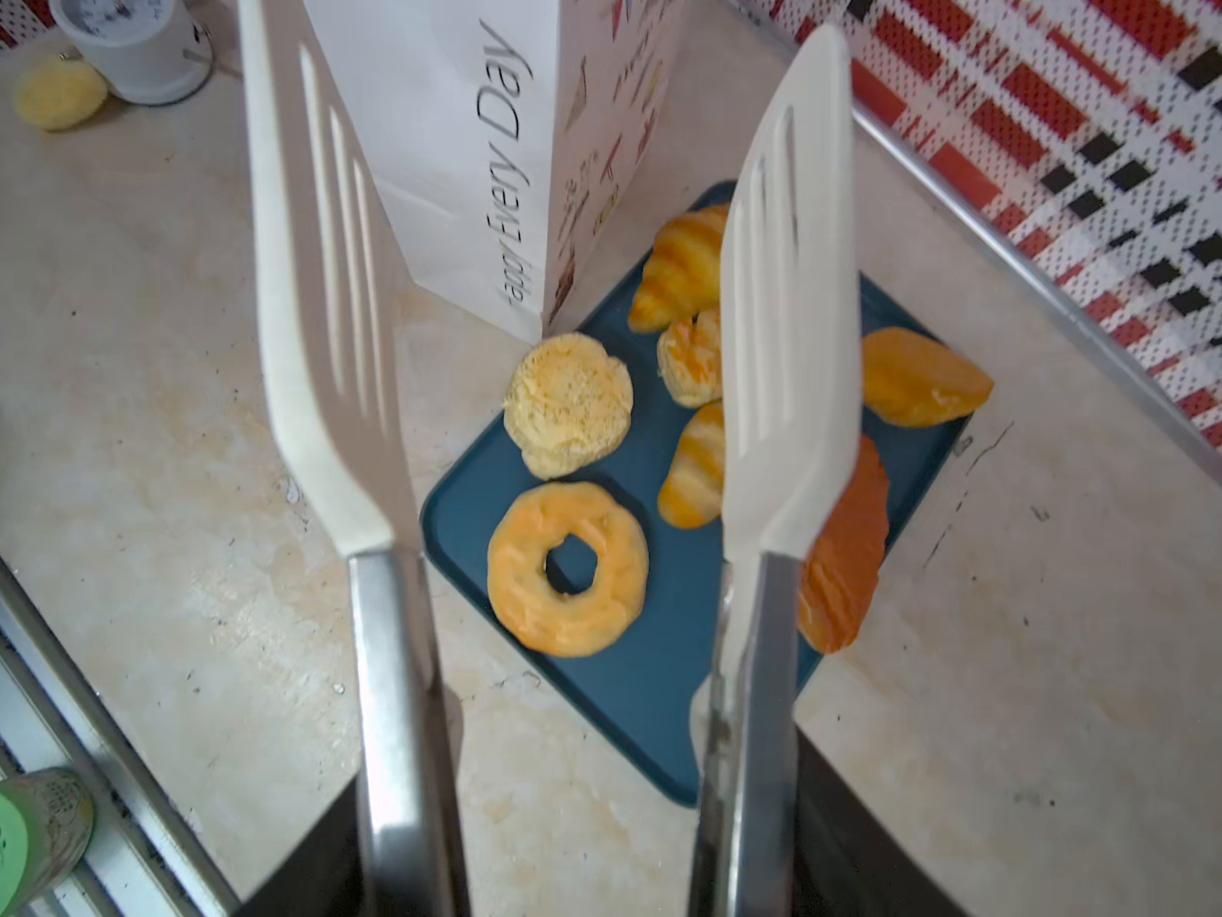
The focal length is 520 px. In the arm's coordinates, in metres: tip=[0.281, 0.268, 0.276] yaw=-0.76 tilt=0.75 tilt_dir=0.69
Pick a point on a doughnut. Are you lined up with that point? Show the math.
Doughnut: at (563, 625)
Spot straight below the gripper: (537, 644)
Error right in the image: about 0.016 m
Error up in the image: about 0.011 m
Image right, in the arm's axes = (cos(yaw), sin(yaw)) = (cos(-0.76), sin(-0.76)) = (0.725, -0.689)
Image up, in the arm's axes = (-sin(yaw), cos(yaw)) = (0.689, 0.725)
Move = error right * image right + error up * image up = 0.016 * (0.725, -0.689) + 0.011 * (0.689, 0.725) = (0.019, -0.003) m
Target = tip + move = (0.281, 0.268) + (0.019, -0.003) = (0.300, 0.265) m
Distance to move = sqrt(0.019^2 + (-0.003)^2) = 0.019 m
Lined up (within 0.02 m)? 0.019 < 0.02, so yes
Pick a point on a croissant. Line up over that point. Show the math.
Croissant: at (680, 275)
Spot straight below the gripper: (537, 644)
Error right in the image: about 0.096 m
Error up in the image: about 0.236 m
Image right, in the arm's axes = (cos(yaw), sin(yaw)) = (cos(-0.76), sin(-0.76)) = (0.725, -0.689)
Image up, in the arm's axes = (-sin(yaw), cos(yaw)) = (0.689, 0.725)
Move = error right * image right + error up * image up = 0.096 * (0.725, -0.689) + 0.236 * (0.689, 0.725) = (0.232, 0.105) m
Target = tip + move = (0.281, 0.268) + (0.232, 0.105) = (0.513, 0.373) m
Distance to move = sqrt(0.232^2 + 0.105^2) = 0.255 m
Lined up before moving (within 0.02 m)? 0.255 >= 0.02, so no
